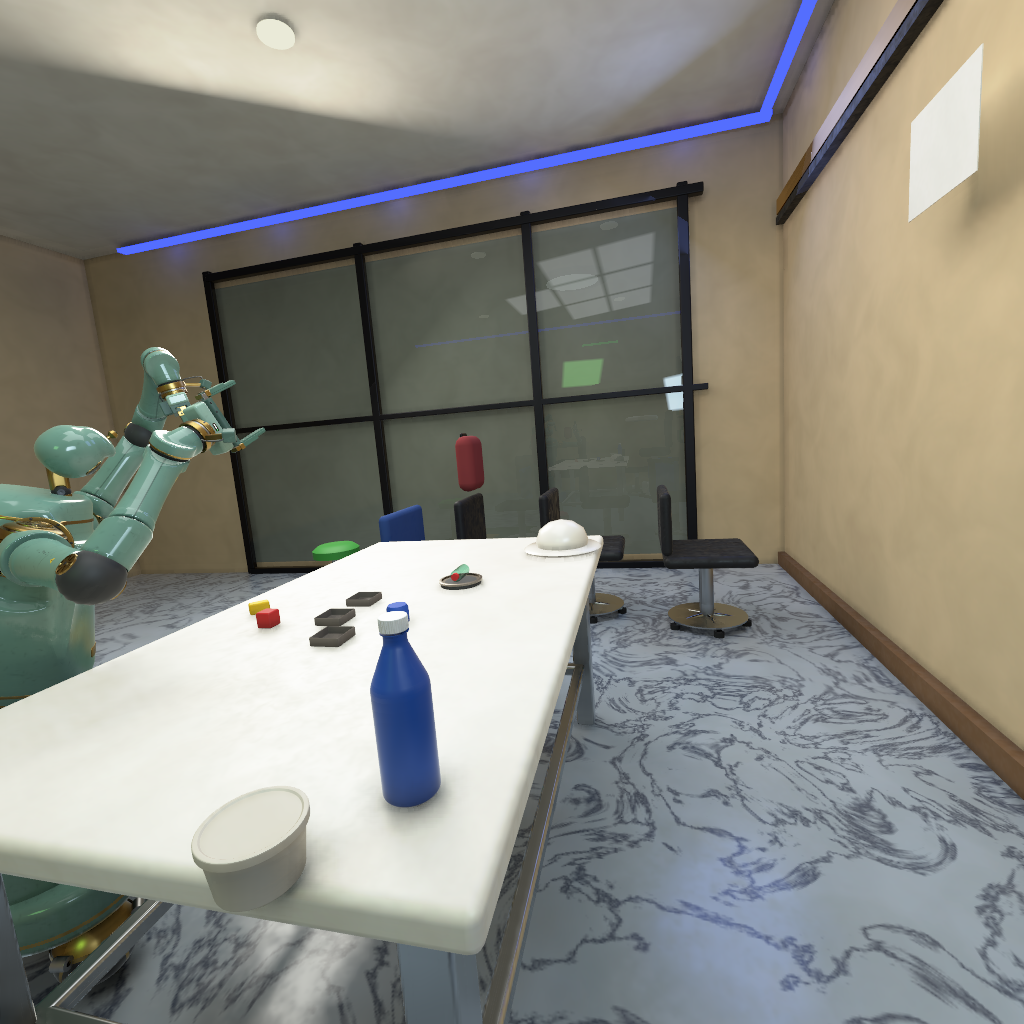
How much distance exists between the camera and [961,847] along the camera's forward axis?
4.477 ft

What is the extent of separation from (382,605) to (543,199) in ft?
12.963

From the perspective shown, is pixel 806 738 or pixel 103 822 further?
pixel 806 738

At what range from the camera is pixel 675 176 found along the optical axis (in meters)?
3.895

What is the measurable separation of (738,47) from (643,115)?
0.708m

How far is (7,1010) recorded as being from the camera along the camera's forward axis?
827 millimetres

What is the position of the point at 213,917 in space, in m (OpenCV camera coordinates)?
(-0.771, 1.048, 1.333)

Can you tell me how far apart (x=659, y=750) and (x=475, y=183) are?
4363 millimetres

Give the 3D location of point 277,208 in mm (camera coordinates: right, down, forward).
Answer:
(-2043, -2644, 4494)

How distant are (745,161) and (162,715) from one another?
470.9cm

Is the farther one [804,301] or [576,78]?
[804,301]

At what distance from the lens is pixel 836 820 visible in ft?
4.882

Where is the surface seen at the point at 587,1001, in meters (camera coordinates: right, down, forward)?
(0.156, 1.012, 1.066)

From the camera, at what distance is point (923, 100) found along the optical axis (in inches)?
76.60

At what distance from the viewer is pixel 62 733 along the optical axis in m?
0.828

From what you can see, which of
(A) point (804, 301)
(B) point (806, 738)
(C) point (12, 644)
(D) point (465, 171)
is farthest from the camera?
(D) point (465, 171)

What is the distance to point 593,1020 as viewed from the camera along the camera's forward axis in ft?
3.382

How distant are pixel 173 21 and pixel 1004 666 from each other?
4410 millimetres

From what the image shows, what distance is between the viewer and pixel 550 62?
299.6 centimetres

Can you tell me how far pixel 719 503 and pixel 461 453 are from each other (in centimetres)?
225.3

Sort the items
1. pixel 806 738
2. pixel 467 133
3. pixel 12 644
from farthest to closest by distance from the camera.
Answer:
1. pixel 467 133
2. pixel 806 738
3. pixel 12 644

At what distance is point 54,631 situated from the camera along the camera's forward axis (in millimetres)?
1108

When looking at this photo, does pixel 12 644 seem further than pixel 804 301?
No
